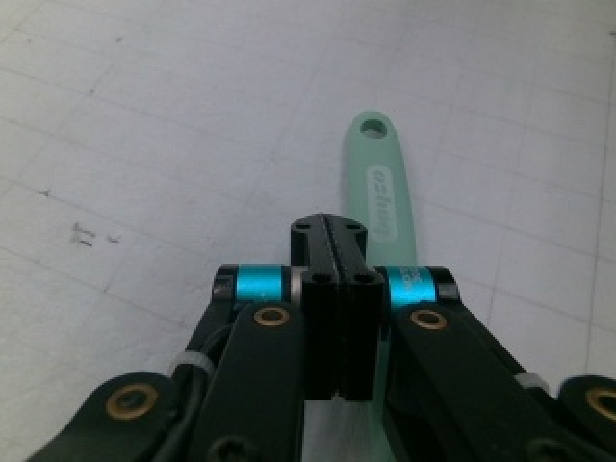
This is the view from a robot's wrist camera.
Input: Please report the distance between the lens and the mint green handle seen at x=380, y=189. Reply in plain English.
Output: The camera sees the mint green handle seen at x=380, y=189 at a depth of 12.0 cm.
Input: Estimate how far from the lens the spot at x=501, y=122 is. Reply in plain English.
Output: The camera sees the spot at x=501, y=122 at a depth of 14.0 cm.
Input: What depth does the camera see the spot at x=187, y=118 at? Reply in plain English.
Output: The spot at x=187, y=118 appears at a camera distance of 13.8 cm.
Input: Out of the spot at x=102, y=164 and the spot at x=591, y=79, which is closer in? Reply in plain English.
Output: Between the spot at x=102, y=164 and the spot at x=591, y=79, the one closer to the camera is the spot at x=102, y=164.
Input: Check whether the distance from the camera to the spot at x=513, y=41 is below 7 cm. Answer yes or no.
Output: no
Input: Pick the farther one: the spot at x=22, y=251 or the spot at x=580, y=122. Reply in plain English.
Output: Of the two, the spot at x=22, y=251 and the spot at x=580, y=122, the farther is the spot at x=580, y=122.
